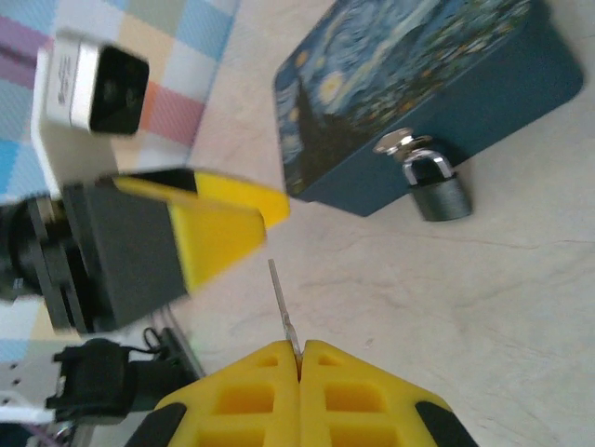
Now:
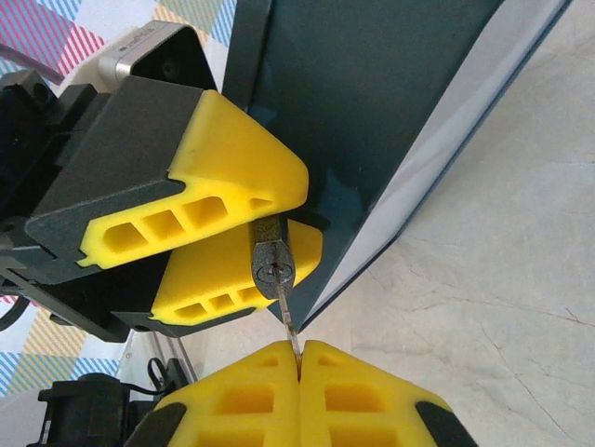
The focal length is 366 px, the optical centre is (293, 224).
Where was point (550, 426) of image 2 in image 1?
[419, 310]
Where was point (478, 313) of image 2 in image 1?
[379, 244]
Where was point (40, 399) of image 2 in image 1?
[55, 359]
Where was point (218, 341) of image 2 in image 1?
[200, 307]
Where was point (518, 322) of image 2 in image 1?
[402, 245]
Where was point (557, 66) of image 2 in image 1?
hidden
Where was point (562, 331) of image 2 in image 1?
[427, 246]
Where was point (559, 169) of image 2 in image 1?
hidden
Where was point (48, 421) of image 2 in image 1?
[63, 377]
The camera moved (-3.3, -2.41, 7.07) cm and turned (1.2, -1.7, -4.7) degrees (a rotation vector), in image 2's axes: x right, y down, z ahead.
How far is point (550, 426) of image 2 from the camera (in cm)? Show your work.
Match in image 1: (419, 310)
Lens distortion: small
With the camera's turn undone = (419, 310) rotated by (-1.2, 1.7, 4.7) degrees = (424, 330)
Shift in x = 424 - 550 = -126 px
Pixels from centre = 424 - 293 = 131 px
Depth = (focal length × move right - pixels from centre × move ahead) / shift = (366 × (-3.3) - 131 × 7.07) / (-126) = (-1207.8 - 926.17) / (-126) = -2133.97 / (-126) = 16.9 cm
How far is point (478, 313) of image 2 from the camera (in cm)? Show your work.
Match in image 1: (379, 244)
Lens distortion: small
With the camera's turn undone = (379, 244) rotated by (-1.2, 1.7, 4.7) degrees = (388, 259)
Shift in x = 388 - 478 = -90 px
Pixels from centre = 388 - 293 = 95 px
Depth = (focal length × move right - pixels from centre × move ahead) / shift = (366 × (-3.3) - 95 × 7.07) / (-90) = (-1207.8 - 671.65) / (-90) = -1879.45 / (-90) = 20.9 cm
